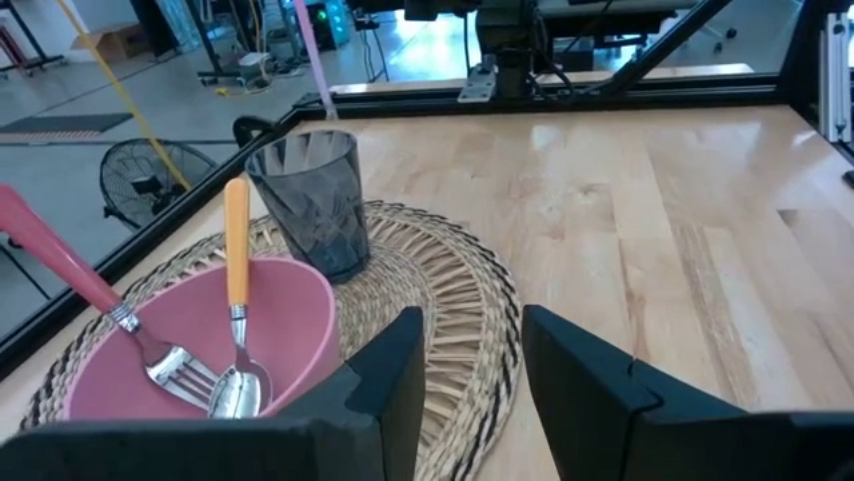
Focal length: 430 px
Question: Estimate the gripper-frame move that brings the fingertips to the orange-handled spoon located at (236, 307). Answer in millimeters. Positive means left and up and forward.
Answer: 141, -83, 160

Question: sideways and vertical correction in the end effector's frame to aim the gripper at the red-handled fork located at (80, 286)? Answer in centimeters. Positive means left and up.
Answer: 22.2, -5.7

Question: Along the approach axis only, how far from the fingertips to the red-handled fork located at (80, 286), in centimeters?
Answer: 13.6

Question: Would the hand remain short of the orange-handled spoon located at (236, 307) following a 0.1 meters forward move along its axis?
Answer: yes

